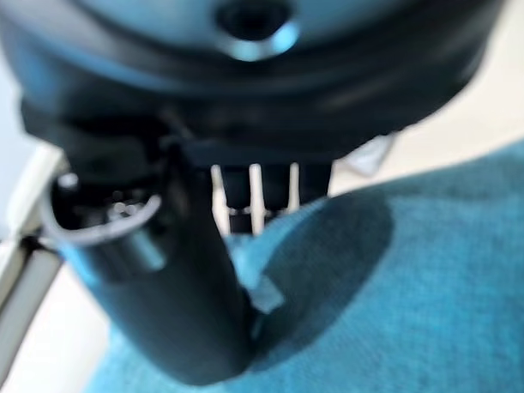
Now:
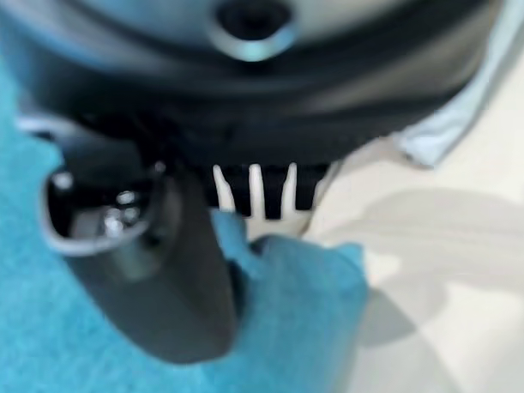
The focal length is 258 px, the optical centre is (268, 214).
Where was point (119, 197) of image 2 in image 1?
moved
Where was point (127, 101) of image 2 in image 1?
on the gripper
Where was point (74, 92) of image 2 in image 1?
on the gripper
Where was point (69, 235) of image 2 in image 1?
on the gripper
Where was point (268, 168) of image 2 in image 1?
on the gripper
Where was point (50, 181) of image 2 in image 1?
on the gripper
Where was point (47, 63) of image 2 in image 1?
on the gripper
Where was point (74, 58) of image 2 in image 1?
on the gripper
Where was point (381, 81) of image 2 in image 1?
on the gripper
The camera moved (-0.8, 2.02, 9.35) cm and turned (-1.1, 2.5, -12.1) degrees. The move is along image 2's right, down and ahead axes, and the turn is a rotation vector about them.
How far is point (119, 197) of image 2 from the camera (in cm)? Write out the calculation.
Match in image 1: it moved, so can't triangulate
Depth by eye ≈ 6.2 cm
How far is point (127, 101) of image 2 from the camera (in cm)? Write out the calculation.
Match in image 1: it moves with the camera, so can't triangulate
Depth by eye ≈ 4.7 cm
